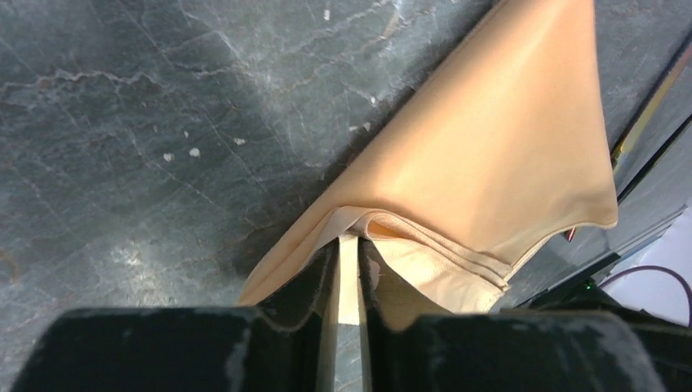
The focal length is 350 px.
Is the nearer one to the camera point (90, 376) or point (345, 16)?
point (90, 376)

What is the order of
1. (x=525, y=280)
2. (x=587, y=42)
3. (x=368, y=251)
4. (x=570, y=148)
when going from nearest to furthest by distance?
1. (x=368, y=251)
2. (x=587, y=42)
3. (x=570, y=148)
4. (x=525, y=280)

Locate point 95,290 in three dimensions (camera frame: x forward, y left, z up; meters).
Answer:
(0.116, 0.085, -0.031)

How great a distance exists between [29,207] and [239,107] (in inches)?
2.37

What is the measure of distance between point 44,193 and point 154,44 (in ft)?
0.160

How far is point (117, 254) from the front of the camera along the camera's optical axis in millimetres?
112

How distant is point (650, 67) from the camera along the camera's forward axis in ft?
0.722

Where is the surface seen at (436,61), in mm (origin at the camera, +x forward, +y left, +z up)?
(130, -31, 50)

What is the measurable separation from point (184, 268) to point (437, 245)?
0.134 meters

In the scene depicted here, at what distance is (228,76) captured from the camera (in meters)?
0.096

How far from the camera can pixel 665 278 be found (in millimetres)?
667

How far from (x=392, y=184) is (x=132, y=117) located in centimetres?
9.8

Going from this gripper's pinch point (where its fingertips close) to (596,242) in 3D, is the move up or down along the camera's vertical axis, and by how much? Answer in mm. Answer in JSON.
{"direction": "down", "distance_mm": 37}

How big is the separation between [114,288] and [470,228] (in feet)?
0.601

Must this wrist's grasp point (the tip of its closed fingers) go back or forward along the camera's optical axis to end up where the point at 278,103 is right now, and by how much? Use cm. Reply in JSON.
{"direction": "back", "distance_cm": 4.0}

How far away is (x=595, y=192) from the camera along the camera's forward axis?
0.265 meters

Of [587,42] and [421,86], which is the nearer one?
[421,86]

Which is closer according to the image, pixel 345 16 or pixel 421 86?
pixel 345 16

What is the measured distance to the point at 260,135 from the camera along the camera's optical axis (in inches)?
4.43

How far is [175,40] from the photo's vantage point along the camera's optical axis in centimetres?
8.5

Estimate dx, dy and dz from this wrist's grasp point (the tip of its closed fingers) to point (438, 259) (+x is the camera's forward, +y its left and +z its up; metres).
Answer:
(0.063, -0.054, -0.019)

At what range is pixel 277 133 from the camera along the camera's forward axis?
115 mm

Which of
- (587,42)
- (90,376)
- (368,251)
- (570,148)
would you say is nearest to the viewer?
(90,376)

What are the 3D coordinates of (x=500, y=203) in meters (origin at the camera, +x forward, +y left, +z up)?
(0.219, -0.093, -0.004)

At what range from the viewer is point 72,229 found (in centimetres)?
10.0

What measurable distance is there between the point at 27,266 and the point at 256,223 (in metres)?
0.067

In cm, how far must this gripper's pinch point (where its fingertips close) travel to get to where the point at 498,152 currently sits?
9.4
